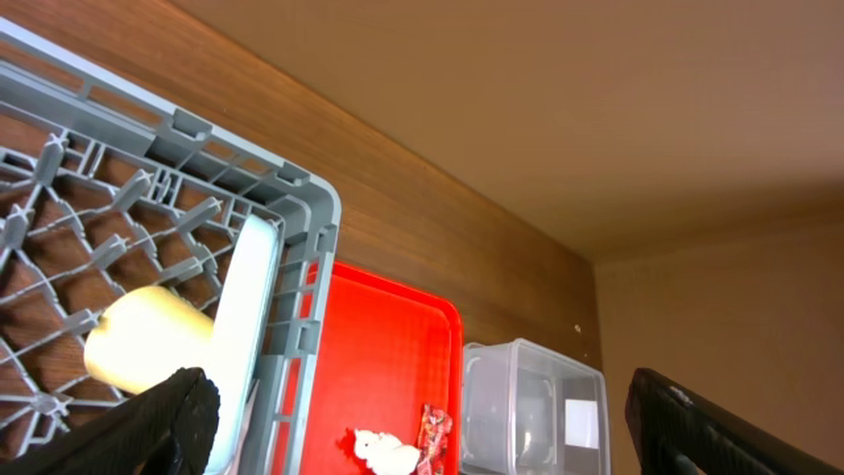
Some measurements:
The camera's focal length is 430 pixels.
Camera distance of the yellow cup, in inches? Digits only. 11.7
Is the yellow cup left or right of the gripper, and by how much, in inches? left by 7.5
